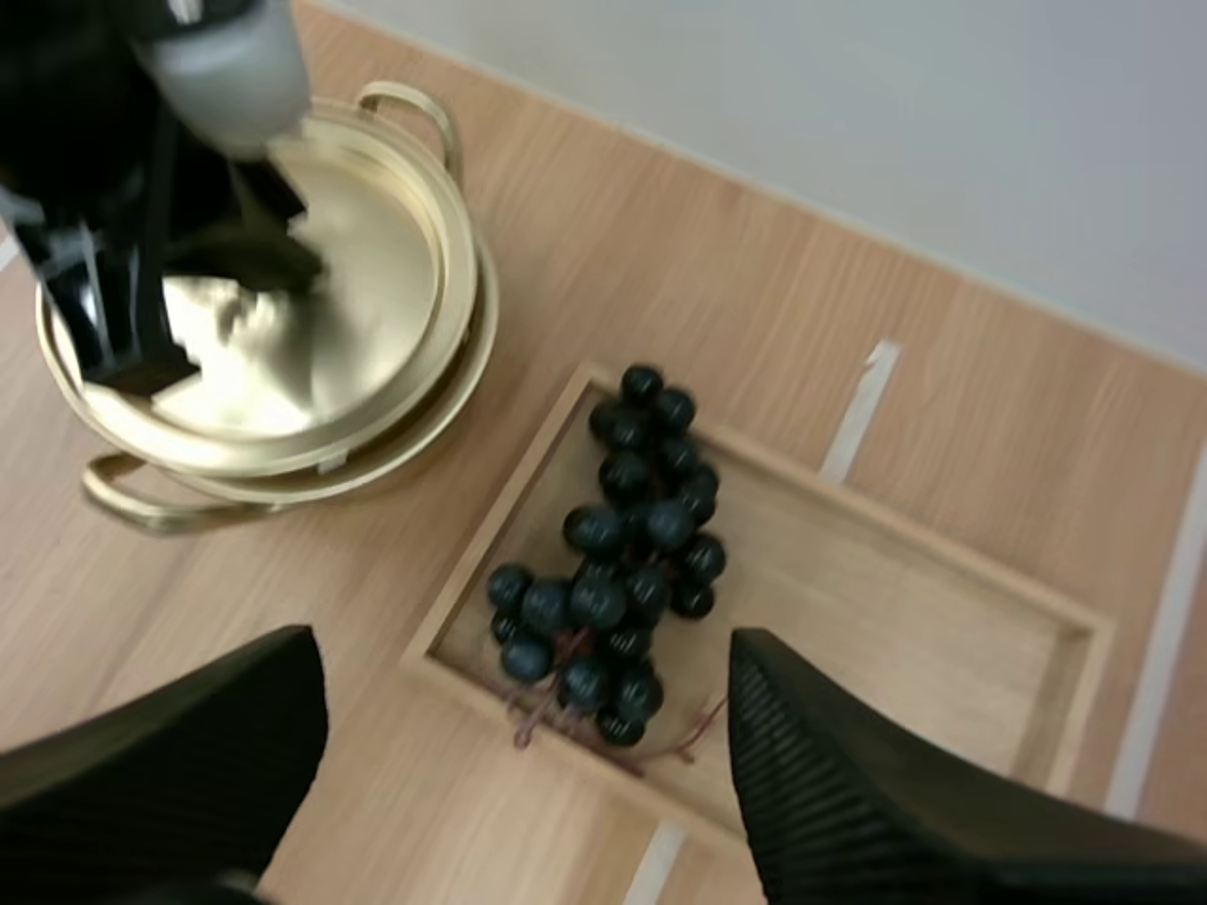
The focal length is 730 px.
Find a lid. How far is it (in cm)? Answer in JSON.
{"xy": [304, 378], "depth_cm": 29.3}
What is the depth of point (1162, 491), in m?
0.349
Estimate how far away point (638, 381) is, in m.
0.325
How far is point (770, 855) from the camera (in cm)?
9.1
